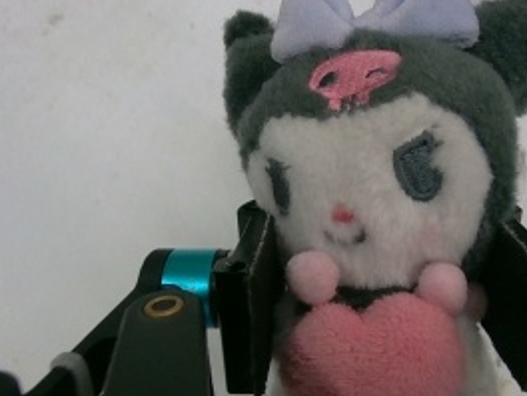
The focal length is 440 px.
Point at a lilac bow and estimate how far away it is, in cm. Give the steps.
Position in the image: (422, 7)
Endpoints: (279, 20), (469, 2)
Apparent size = √((469 - 279)² + (20 - 2)²) = 191 px
True size ≈ 3.5 cm
Distance = focal length × true size / apparent size = 440 × 3.5 / 191 = 8.1 cm
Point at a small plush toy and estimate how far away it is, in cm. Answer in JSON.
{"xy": [378, 97], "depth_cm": 6.8}
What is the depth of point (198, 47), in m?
0.226
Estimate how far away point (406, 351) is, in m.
0.069
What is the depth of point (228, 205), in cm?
19.1
